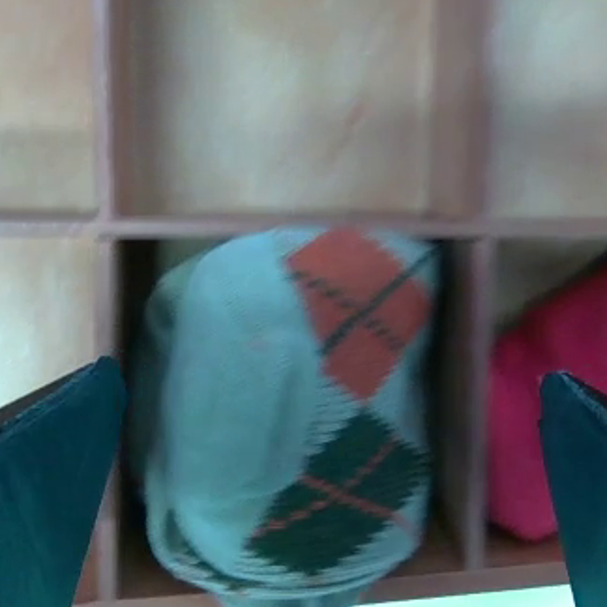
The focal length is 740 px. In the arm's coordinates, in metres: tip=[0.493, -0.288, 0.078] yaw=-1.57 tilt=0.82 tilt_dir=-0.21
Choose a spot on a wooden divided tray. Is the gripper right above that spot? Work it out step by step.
Wooden divided tray: pixel (57, 66)
Spot straight below the gripper: (327, 384)
Offset right in the picture ≈ -0.061 m
Offset up in the picture ≈ 0.072 m
Picture right, in the arm's axes = (cos(yaw), sin(yaw)) = (cos(-1.57), sin(-1.57)) = (0.001, -1.000)
Picture up, in the arm's axes = (-sin(yaw), cos(yaw)) = (1.000, 0.001)
Move = offset right × picture right + offset up × picture up = -0.061 × (0.001, -1.000) + 0.072 × (1.000, 0.001) = (0.072, 0.061) m
Goal = tip + move = (0.493, -0.288) + (0.072, 0.061) = (0.565, -0.227) m
Length of the move = √(0.072² + 0.061²) = 0.094 m
Lined up (within 0.02 m)? 0.094 ≥ 0.02, so no
